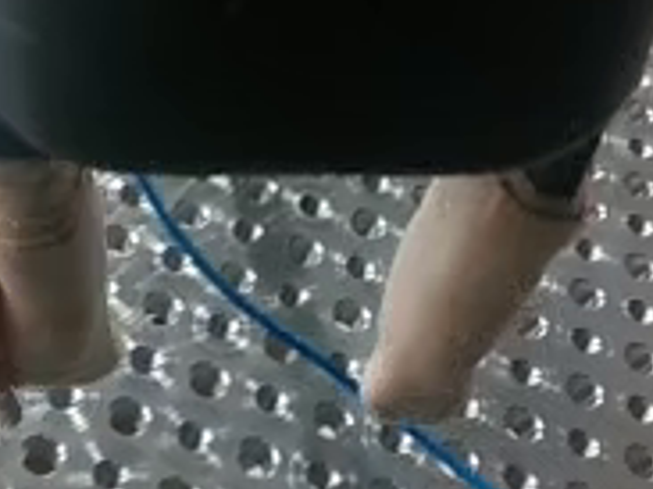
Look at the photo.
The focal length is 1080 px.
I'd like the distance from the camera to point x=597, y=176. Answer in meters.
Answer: The camera sees point x=597, y=176 at a depth of 0.303 meters.
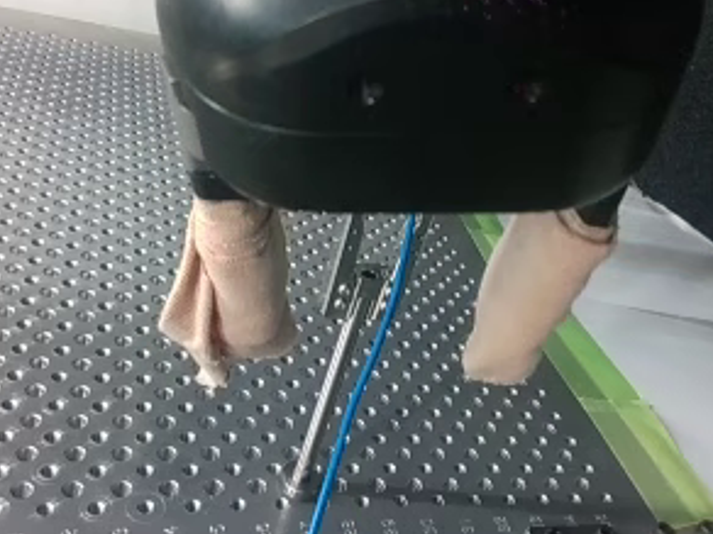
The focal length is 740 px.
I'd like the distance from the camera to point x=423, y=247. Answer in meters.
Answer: The camera sees point x=423, y=247 at a depth of 0.581 meters.
